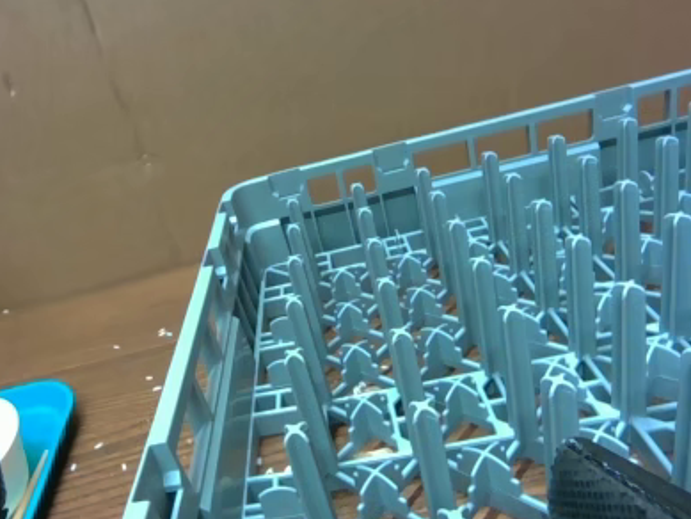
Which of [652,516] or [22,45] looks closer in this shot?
[652,516]

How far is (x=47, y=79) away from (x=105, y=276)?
0.725 feet

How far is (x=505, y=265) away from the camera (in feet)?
1.610

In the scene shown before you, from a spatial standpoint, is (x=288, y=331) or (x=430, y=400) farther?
(x=288, y=331)

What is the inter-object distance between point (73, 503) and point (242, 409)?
12.4cm

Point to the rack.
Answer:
(457, 294)

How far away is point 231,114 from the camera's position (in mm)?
564

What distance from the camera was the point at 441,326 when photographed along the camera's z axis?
1.380ft

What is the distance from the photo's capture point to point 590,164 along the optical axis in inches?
17.75

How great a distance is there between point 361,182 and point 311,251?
0.253ft

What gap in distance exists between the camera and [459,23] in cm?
55.5

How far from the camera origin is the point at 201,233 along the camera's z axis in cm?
61.9

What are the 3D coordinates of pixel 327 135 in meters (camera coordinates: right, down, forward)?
(-0.020, -0.125, 0.587)

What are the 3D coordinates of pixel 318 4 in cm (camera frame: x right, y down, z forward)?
(-2.6, -23.5, 52.9)

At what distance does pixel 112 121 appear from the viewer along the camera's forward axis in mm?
551

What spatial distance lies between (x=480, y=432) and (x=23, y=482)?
0.930ft

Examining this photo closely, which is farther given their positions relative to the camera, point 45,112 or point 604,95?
point 45,112

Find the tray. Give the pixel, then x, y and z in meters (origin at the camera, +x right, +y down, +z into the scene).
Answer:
(45, 409), at (-0.239, 0.120, 0.432)

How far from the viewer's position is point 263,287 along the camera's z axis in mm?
502
